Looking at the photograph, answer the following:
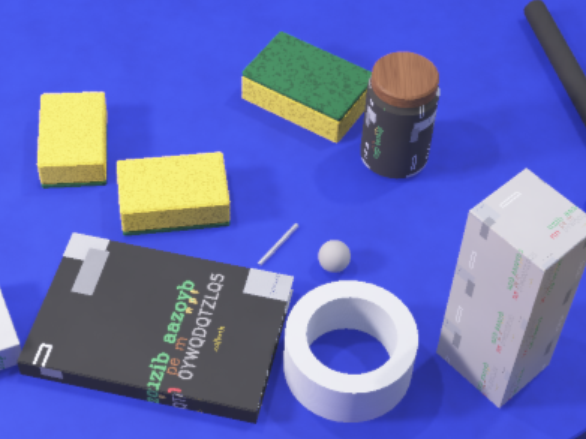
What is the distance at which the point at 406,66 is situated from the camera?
3.602ft

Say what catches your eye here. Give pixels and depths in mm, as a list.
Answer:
- box [514,285]: 894 mm
- sponge [72,140]: 1135 mm

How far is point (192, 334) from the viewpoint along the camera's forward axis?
1021 mm

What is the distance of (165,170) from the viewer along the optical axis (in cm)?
111.4

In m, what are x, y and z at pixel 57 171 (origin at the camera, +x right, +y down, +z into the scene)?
(-0.217, -0.044, 1.123)

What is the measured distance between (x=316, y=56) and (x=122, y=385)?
0.41 m

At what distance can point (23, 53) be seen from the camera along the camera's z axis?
4.111 ft

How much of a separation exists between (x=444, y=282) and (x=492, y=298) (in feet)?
0.53

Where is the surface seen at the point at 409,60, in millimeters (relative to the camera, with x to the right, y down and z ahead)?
(108, -146, 1103)

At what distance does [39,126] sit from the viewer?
1.15 m

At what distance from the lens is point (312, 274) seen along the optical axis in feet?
3.57

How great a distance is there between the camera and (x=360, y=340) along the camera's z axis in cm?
104.7

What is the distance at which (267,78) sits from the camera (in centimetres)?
118.9
